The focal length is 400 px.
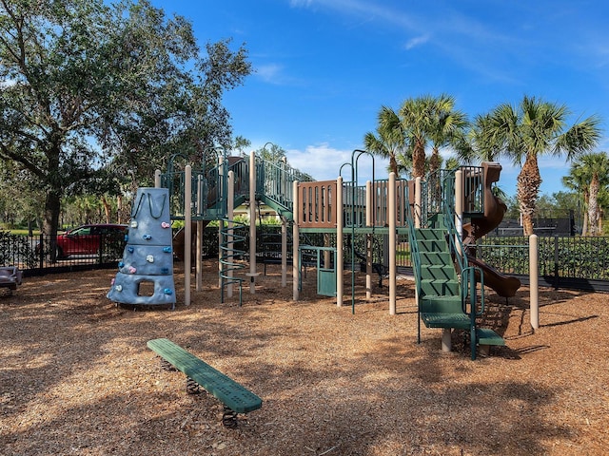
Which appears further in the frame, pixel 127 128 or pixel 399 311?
pixel 127 128

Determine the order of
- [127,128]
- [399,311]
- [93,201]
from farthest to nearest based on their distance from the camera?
[93,201] > [127,128] > [399,311]

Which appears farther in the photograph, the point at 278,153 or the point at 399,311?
the point at 278,153

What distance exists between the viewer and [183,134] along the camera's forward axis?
1516cm

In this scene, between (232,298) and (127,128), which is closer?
(232,298)

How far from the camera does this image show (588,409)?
3768mm

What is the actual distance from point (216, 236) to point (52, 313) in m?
11.5

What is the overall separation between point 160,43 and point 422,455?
15775 millimetres

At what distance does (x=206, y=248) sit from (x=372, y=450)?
1665 cm

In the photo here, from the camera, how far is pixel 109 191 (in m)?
14.8

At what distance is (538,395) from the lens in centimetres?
407

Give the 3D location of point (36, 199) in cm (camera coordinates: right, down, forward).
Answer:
(-2362, -248, 3569)

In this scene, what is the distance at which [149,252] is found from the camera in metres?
8.37

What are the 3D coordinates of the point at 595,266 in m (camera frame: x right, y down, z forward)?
(7.56, 1.00, 10.53)

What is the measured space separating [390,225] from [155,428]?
18.4ft

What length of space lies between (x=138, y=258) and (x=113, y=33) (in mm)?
9649

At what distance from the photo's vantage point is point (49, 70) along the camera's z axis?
12289mm

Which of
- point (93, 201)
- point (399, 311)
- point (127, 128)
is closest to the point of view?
point (399, 311)

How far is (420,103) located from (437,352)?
54.0ft

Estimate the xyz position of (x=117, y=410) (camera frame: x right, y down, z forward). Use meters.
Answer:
(-1.75, 1.71, 3.78)

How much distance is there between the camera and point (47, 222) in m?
15.1

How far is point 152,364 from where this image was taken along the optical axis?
16.5ft

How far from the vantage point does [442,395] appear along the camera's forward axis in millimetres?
4113
